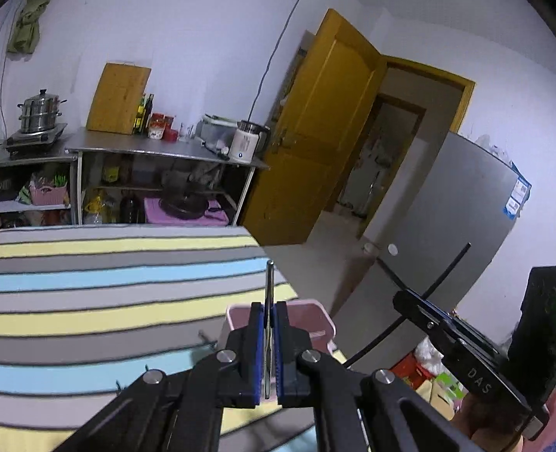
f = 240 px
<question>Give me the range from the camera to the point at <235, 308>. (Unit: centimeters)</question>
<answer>It's 27.8 cm away.</answer>
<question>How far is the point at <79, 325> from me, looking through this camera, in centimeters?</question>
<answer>Around 26.1 cm.</answer>
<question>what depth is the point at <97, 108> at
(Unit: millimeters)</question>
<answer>Roughly 972 mm.</answer>
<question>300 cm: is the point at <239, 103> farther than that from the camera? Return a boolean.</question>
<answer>False</answer>
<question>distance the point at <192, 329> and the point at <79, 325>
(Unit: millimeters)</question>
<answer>It comes to 203 mm.</answer>
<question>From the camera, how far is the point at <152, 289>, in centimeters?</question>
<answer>It's 39.9 cm away.</answer>
